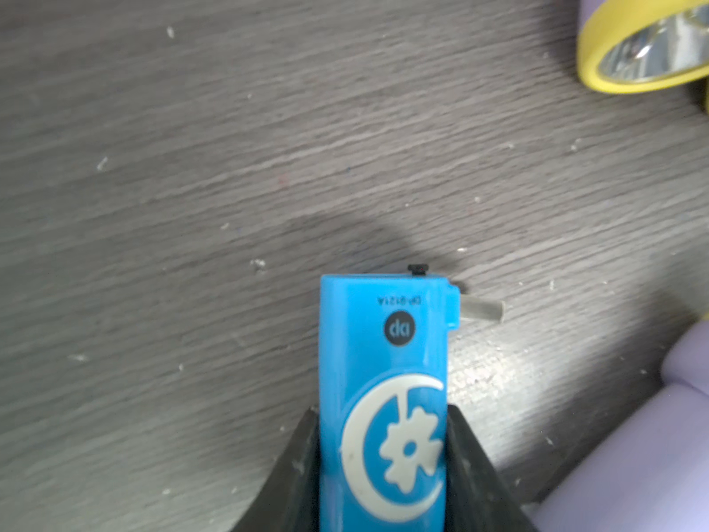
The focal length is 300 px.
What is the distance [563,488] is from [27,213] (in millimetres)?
185

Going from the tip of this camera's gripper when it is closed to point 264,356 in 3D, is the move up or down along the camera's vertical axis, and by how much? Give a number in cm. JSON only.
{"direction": "up", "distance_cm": 2.0}

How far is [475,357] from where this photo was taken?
103 mm

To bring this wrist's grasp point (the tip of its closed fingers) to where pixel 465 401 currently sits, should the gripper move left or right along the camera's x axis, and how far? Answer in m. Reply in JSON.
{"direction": "right", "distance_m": 0.032}

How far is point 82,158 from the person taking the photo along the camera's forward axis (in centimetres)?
9.4

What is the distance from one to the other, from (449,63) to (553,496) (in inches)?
5.51

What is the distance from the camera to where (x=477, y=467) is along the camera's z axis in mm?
57

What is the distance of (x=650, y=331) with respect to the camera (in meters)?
0.10

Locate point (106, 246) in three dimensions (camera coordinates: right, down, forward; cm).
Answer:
(-7.5, -0.6, 9.6)

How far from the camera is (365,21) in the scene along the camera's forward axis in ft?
0.30

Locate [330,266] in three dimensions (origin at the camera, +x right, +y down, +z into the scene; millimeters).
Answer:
(-7, 0, 99)

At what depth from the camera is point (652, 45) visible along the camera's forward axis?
0.262 ft

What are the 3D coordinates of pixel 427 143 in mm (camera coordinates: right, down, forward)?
(25, -38, 96)

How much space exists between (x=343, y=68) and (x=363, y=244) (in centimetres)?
5.3

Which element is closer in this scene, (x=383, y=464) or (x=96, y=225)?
(x=383, y=464)

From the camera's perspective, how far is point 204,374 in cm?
10.0

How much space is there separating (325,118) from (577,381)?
0.12 meters

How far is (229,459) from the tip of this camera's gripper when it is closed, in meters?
0.05

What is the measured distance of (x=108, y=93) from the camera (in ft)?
0.30

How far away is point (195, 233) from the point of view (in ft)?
0.32

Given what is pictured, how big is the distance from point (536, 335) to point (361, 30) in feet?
0.37

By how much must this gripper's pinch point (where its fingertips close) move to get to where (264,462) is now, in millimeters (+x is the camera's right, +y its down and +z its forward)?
(-37, 14, 7)

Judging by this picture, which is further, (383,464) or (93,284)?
(93,284)

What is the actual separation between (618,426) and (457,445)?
9.3cm
